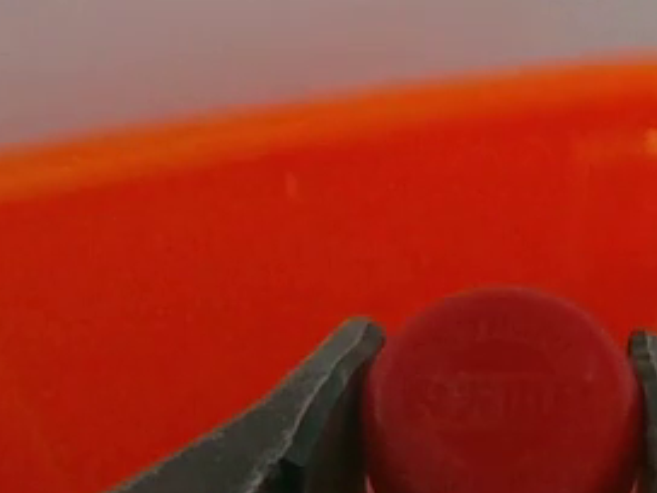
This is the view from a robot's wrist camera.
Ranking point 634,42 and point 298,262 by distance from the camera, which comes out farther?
Point 634,42

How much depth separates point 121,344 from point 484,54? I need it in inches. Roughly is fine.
Roughly 2 in

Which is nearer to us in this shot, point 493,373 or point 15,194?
Point 493,373

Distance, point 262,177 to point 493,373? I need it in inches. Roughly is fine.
Roughly 8 in

